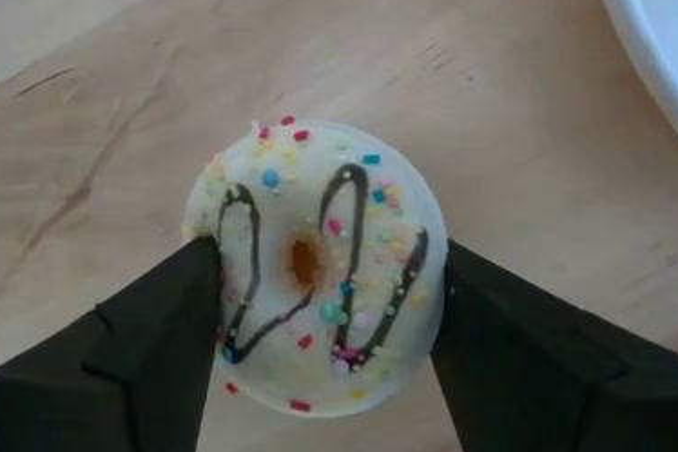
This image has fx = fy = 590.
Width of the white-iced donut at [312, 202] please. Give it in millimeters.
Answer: 37 millimeters
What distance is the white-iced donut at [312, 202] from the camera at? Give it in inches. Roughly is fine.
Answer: 4 inches
